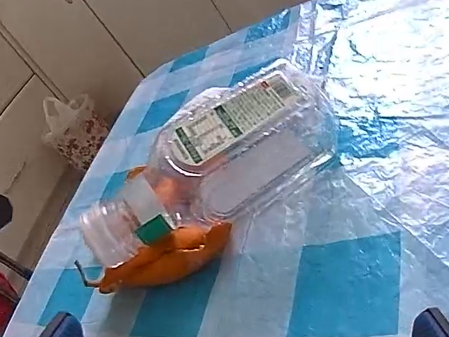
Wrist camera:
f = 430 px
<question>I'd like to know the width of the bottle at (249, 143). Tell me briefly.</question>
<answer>7.3cm, roughly.</answer>
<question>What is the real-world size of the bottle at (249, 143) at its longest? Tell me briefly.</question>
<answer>Roughly 16.1cm at its longest.</answer>
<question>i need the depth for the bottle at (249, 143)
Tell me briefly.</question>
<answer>Its depth is about 23.5cm.</answer>
